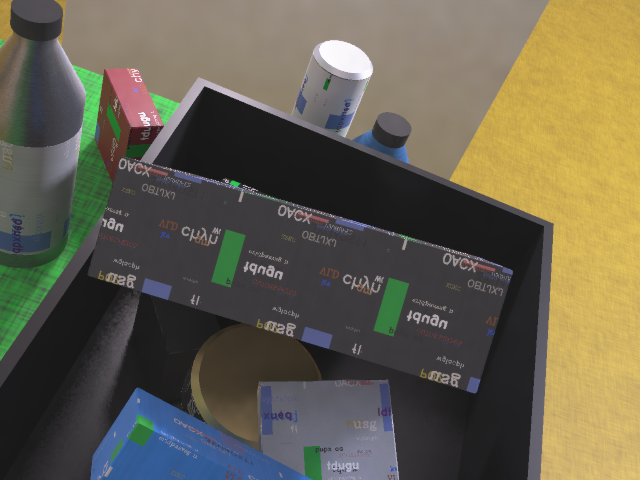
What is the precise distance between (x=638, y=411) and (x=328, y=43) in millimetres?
1235

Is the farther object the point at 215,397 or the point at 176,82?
the point at 176,82

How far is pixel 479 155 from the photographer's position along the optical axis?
2.082 m

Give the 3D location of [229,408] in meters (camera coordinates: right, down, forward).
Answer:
(-0.053, 0.099, 0.487)

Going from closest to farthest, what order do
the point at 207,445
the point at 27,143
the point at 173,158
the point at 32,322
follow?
1. the point at 207,445
2. the point at 32,322
3. the point at 27,143
4. the point at 173,158

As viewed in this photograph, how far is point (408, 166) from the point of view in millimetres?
642

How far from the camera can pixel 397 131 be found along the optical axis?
2.197ft

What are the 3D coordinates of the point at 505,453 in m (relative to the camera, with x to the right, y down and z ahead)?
(0.118, 0.136, 0.525)

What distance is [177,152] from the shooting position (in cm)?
63.5

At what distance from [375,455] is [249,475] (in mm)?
97

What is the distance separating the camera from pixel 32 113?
1.697 ft

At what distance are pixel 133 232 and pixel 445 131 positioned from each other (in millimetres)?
768

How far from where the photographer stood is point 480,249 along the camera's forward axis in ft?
2.207

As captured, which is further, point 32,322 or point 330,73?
point 330,73

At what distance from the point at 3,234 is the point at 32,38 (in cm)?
15.9

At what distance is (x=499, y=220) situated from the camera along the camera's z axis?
2.129 feet

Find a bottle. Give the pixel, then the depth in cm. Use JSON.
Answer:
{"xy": [37, 136], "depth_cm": 52.8}

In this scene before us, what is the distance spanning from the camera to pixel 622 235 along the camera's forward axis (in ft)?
6.665
